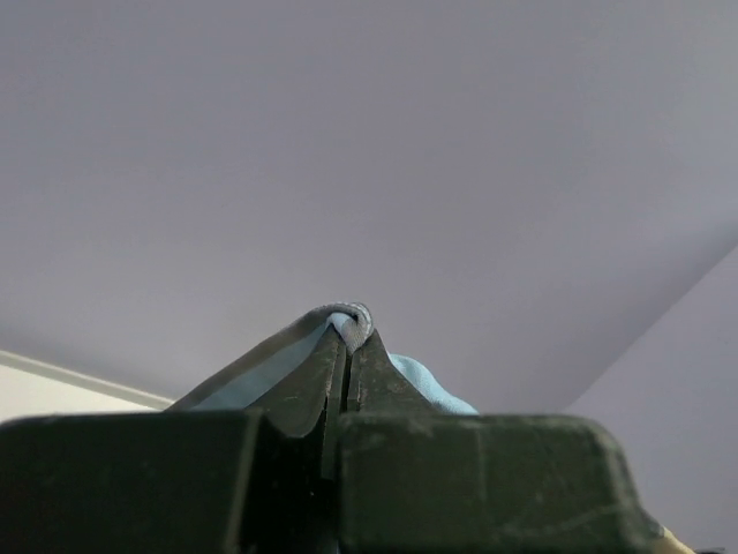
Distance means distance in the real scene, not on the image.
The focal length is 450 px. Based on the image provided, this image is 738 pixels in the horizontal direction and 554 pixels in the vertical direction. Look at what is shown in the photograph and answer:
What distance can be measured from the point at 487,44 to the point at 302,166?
27.4 centimetres

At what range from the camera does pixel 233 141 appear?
1.818 ft

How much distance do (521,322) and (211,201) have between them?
57.0cm

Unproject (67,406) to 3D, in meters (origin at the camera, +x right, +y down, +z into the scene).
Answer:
(-0.431, 0.174, 0.630)

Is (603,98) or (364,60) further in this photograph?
(603,98)

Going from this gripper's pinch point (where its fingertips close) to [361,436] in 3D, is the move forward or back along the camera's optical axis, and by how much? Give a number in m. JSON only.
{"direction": "back", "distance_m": 0.116}

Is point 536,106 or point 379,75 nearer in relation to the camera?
point 379,75

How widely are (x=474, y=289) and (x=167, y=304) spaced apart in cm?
48.4

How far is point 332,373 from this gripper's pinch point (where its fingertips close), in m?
0.049

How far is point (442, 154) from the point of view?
0.617 meters

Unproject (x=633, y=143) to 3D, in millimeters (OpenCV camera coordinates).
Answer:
(388, -208, 664)

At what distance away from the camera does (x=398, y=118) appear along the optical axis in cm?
57.8

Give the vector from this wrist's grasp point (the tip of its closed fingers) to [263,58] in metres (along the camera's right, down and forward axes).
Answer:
(-0.119, -0.273, 0.362)

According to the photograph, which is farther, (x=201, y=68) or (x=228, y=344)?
(x=228, y=344)

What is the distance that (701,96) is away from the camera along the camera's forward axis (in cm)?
64.3

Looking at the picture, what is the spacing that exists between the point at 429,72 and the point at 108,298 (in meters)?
0.532

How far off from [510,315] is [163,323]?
0.579 metres

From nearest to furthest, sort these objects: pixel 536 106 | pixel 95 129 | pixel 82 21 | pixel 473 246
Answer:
pixel 82 21 < pixel 95 129 < pixel 536 106 < pixel 473 246

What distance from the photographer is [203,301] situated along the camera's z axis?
669mm

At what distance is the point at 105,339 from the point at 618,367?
3.167ft

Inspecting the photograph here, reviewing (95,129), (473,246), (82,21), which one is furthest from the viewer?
(473,246)

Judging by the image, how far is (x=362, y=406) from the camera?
82 mm

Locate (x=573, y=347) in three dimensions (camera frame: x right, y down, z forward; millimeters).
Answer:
(402, 129, 897)

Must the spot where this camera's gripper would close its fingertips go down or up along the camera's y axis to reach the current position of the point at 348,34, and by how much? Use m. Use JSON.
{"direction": "up", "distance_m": 0.302}

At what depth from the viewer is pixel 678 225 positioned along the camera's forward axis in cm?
77.4

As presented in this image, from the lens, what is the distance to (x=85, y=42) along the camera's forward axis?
470 millimetres

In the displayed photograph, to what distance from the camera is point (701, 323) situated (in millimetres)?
847
